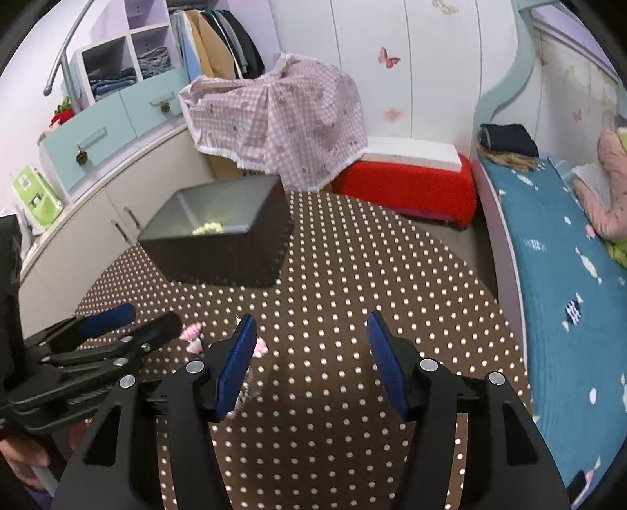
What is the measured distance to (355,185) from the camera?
4.076ft

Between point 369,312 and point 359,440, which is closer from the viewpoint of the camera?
point 359,440

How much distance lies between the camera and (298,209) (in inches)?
11.95

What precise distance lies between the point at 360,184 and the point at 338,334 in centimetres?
117.1

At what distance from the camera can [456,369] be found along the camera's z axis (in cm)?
13.9

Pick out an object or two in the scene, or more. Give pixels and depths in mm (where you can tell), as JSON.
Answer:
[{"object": "red bench", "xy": [407, 184], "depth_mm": 1115}, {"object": "charms", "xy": [192, 334], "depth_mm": 191}, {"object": "blue sheet", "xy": [556, 274]}]

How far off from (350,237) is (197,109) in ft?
3.149

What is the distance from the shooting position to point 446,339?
15.6 centimetres

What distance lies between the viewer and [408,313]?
0.591ft

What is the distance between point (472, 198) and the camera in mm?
997

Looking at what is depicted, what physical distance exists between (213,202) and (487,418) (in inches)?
10.59

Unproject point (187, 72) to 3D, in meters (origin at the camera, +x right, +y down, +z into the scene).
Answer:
(-0.584, -0.913, 0.795)

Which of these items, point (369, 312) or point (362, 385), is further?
point (369, 312)

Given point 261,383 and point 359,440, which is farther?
point 261,383

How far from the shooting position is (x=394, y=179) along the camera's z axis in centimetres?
112.4

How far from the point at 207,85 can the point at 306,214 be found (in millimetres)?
969

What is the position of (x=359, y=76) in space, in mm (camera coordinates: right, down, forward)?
(287, -1053, 1062)

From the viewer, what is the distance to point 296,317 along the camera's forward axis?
0.196 metres
